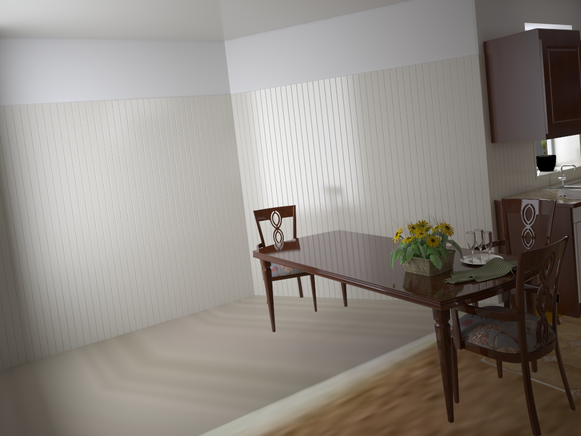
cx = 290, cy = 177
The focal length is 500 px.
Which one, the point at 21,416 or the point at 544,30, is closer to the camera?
the point at 21,416

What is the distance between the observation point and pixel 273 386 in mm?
3028

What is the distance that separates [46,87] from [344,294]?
2774mm

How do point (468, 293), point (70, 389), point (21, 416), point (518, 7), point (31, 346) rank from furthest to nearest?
point (518, 7) > point (31, 346) > point (70, 389) > point (21, 416) > point (468, 293)

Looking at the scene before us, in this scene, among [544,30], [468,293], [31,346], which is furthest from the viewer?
[31,346]

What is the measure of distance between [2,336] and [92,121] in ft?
5.77

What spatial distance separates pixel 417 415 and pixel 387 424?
17 cm

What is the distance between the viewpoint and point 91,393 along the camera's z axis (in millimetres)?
3197

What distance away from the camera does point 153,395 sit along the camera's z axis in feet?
10.1

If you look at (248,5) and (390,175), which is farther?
(390,175)

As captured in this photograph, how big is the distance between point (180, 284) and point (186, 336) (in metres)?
0.60

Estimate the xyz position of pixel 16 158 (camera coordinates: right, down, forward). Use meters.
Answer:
(-2.06, -0.15, 3.78)

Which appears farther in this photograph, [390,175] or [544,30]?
[390,175]

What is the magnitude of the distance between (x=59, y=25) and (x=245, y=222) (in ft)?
7.60

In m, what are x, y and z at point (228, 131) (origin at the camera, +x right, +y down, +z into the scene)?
(-0.58, -0.43, 4.74)

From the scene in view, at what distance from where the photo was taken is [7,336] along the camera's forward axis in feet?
12.3

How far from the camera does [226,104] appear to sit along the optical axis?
15.5 feet

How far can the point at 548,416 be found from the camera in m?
2.42

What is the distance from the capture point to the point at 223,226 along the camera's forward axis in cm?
471

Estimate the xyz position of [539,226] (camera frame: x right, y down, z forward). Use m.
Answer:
(1.81, 0.36, 3.64)

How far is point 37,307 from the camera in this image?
386 cm

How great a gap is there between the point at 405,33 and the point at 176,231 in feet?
8.45

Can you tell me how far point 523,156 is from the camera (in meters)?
4.14
